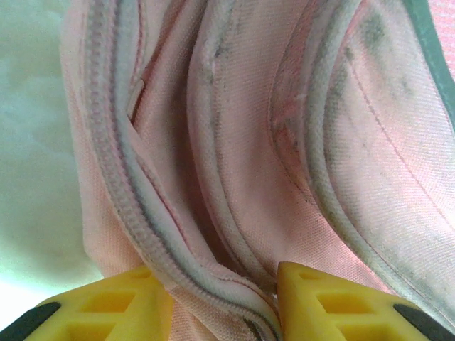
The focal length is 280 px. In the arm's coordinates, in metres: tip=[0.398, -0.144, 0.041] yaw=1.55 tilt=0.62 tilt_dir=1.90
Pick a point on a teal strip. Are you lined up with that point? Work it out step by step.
Teal strip: at (429, 35)
Where the gripper would land if lowered vertically: (225, 274)
Gap right in the image: about 0.055 m
Gap up in the image: about 0.076 m
Image right, in the arm's axes = (cos(yaw), sin(yaw)) = (cos(1.55), sin(1.55)) = (0.021, 1.000)
Image up, in the arm's axes = (-sin(yaw), cos(yaw)) = (-1.000, 0.021)
Move = gap right * image right + gap up * image up = 0.055 * (0.021, 1.000) + 0.076 * (-1.000, 0.021) = (-0.075, 0.057) m
Goal = tip + move = (0.398, -0.144) + (-0.075, 0.057) = (0.323, -0.087) m
Length of the move = sqrt((-0.075)^2 + 0.057^2) = 0.094 m
Lined up (within 0.02 m)? 0.094 >= 0.02, so no
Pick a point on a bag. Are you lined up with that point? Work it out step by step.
Bag: at (253, 134)
Where the gripper would land if lowered vertically: (225, 274)
Gap right in the image: about 0.013 m
Gap up in the image: about 0.045 m
Image right, in the arm's axes = (cos(yaw), sin(yaw)) = (cos(1.55), sin(1.55)) = (0.021, 1.000)
Image up, in the arm's axes = (-sin(yaw), cos(yaw)) = (-1.000, 0.021)
Move = gap right * image right + gap up * image up = 0.013 * (0.021, 1.000) + 0.045 * (-1.000, 0.021) = (-0.045, 0.014) m
Goal = tip + move = (0.398, -0.144) + (-0.045, 0.014) = (0.353, -0.130) m
Length of the move = sqrt((-0.045)^2 + 0.014^2) = 0.047 m
Lined up (within 0.02 m)? 0.047 >= 0.02, so no
